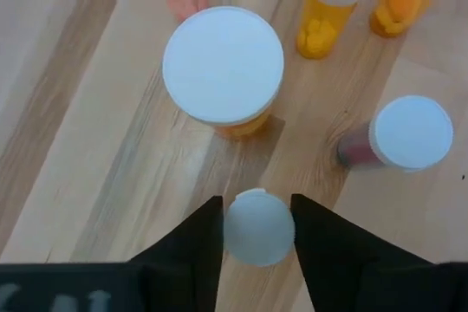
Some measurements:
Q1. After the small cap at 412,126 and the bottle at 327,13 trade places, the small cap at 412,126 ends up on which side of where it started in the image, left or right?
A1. left

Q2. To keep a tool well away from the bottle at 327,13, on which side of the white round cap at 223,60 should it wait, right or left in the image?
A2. left

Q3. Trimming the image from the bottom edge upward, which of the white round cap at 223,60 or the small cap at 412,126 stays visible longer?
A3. the white round cap

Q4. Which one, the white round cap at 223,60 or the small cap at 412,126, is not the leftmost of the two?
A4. the small cap

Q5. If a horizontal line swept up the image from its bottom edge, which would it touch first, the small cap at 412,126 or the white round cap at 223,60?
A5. the small cap

